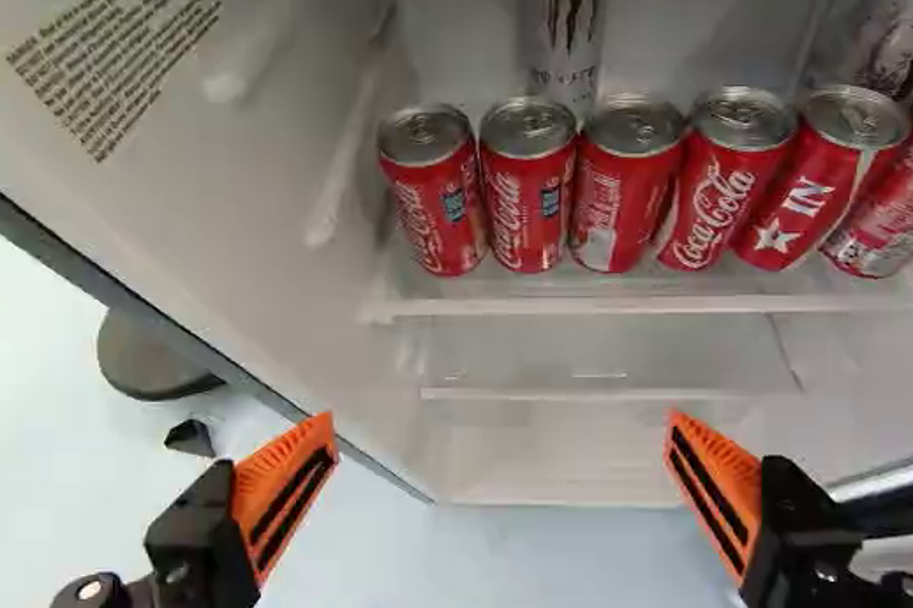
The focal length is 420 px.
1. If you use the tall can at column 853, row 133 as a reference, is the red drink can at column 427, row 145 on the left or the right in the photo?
left
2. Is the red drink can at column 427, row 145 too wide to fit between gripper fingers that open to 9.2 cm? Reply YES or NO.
NO.
